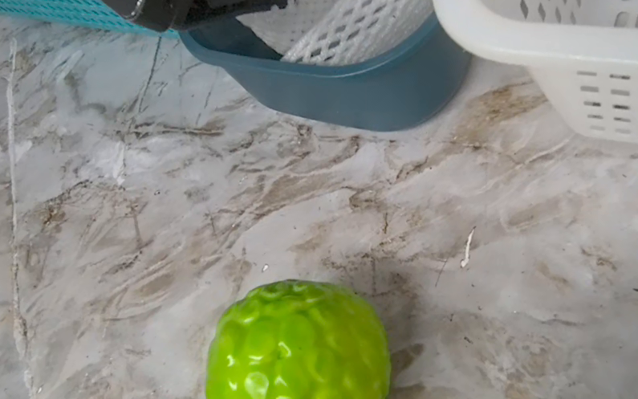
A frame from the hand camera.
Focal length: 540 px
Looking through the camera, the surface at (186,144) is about 36.4 cm away.
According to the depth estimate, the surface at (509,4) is 20.0 cm from the camera.
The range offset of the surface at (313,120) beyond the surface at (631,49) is 17.4 cm.
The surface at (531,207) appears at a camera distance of 24.1 cm.
